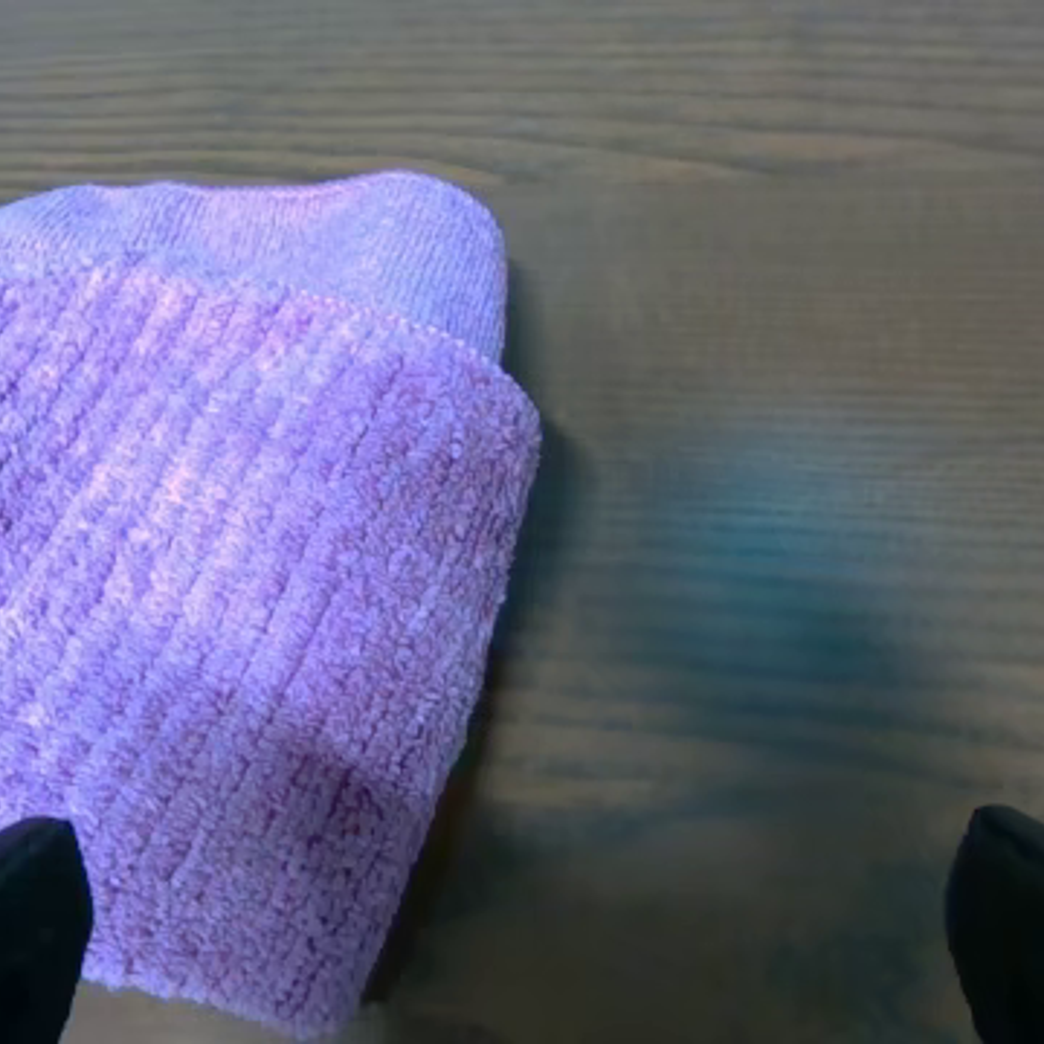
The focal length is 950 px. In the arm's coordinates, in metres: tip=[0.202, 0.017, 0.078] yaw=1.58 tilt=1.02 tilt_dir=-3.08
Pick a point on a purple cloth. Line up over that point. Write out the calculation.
Purple cloth: pixel (65, 564)
Spot straight below the gripper: (530, 970)
Offset right in the image ≈ -0.075 m
Offset up in the image ≈ 0.055 m
Image right, in the arm's axes = (cos(yaw), sin(yaw)) = (cos(1.58), sin(1.58)) = (-0.009, 1.000)
Image up, in the arm's axes = (-sin(yaw), cos(yaw)) = (-1.000, -0.009)
Move = offset right × image right + offset up × image up = -0.075 × (-0.009, 1.000) + 0.055 × (-1.000, -0.009) = (-0.054, -0.075) m
Goal = tip + move = (0.202, 0.017) + (-0.054, -0.075) = (0.148, -0.058) m
Distance to move = √((-0.054)² + (-0.075)²) = 0.092 m
Lined up before moving (within 0.02 m)? 0.092 ≥ 0.02, so no
